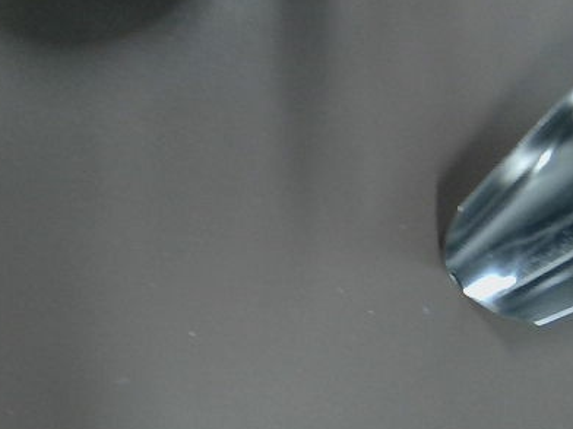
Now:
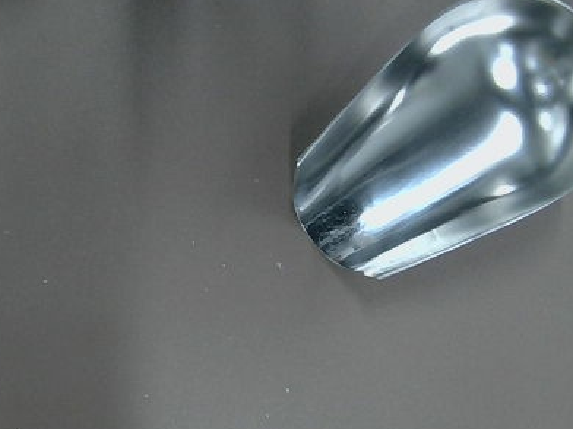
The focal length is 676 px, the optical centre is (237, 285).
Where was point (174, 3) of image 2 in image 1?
[320, 50]
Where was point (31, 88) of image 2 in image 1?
[176, 137]
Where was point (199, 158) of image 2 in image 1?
[345, 206]
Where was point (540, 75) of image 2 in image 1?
out of view
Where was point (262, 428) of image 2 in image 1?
out of view
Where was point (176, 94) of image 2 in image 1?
[322, 141]
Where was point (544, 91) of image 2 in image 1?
out of view
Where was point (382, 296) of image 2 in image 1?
[525, 341]
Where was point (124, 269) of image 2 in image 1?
[272, 319]
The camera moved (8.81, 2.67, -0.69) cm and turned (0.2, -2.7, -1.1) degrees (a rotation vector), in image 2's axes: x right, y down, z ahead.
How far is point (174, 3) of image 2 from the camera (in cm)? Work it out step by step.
Match in image 1: (320, 50)
Lens distortion: small
With the camera's turn undone = (320, 50) rotated by (-0.2, 2.7, 1.1) degrees = (357, 53)
Shift in x = 357 - 174 = 183 px
Pixels from centre = 357 - 237 = 120 px
Depth = (focal length * move right - pixels from centre * move ahead) / shift = (676 * 8.81 - 120 * (-0.69)) / 183 = (5955.56 - (-82.8)) / 183 = 6038.36 / 183 = 33.0 cm
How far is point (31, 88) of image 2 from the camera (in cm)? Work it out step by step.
Match in image 1: (176, 137)
Lens distortion: small
With the camera's turn undone = (176, 137) rotated by (-0.2, 2.7, 1.1) degrees = (211, 139)
Shift in x = 211 - 31 = 180 px
Pixels from centre = 211 - 237 = -26 px
Depth = (focal length * move right - pixels from centre * move ahead) / shift = (676 * 8.81 - (-26) * (-0.69)) / 180 = (5955.56 - 17.94) / 180 = 5937.62 / 180 = 33.0 cm
